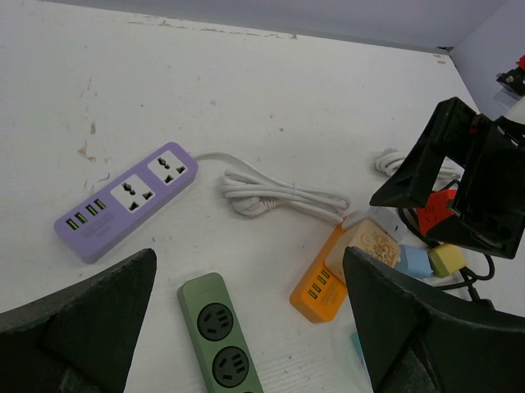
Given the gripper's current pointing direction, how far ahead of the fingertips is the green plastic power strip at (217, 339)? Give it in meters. Moving straight along its axis, the tool tip reaches the level of the green plastic power strip at (217, 339) after 0.025 meters.
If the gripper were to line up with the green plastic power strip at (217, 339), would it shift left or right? Relative to my fingers, the green plastic power strip at (217, 339) is on my left.
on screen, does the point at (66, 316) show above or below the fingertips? In the photo, the point at (66, 316) is below the fingertips.
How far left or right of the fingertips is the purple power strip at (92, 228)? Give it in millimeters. The lateral offset of the purple power strip at (92, 228) from the gripper fingertips is 163 millimeters left.
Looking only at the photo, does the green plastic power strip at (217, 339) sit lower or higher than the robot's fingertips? The green plastic power strip at (217, 339) is lower in the photo.
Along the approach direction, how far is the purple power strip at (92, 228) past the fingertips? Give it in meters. For the fingertips to be even with the purple power strip at (92, 228), the arm must advance 0.106 meters.
